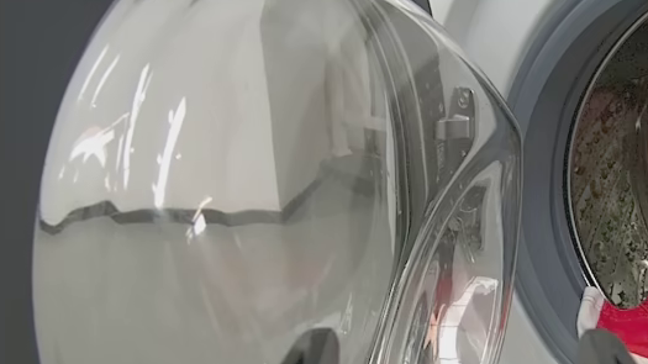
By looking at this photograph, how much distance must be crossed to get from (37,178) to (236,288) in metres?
0.07

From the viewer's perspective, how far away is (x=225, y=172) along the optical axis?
0.769 ft

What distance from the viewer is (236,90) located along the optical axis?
0.797 ft

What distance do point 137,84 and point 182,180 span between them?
3.3 cm

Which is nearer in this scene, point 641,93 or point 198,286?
point 198,286

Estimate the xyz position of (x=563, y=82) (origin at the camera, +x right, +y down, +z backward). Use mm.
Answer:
(178, -77, -453)

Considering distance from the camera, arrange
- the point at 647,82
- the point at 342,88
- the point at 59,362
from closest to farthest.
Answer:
1. the point at 59,362
2. the point at 342,88
3. the point at 647,82

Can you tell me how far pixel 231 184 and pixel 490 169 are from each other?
16.2 cm

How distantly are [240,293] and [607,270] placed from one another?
39.6 cm

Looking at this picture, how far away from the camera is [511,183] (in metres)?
0.36

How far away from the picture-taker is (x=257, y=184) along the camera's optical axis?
243mm

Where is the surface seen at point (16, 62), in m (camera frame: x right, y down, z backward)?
(-0.086, -0.032, -0.199)

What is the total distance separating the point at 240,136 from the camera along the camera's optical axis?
0.24 m

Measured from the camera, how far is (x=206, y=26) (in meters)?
0.24

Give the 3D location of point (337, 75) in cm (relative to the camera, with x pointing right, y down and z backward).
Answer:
(0.6, -4.5, -27.7)

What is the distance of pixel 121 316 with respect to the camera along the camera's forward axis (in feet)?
0.70

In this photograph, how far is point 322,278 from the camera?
0.26 meters

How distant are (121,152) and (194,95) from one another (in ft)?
0.11

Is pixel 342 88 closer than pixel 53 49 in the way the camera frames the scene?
No

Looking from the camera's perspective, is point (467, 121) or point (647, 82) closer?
point (467, 121)

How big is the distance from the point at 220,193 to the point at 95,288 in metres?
0.05

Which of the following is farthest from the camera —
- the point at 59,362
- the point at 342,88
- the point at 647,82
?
the point at 647,82

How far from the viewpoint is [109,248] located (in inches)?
8.37
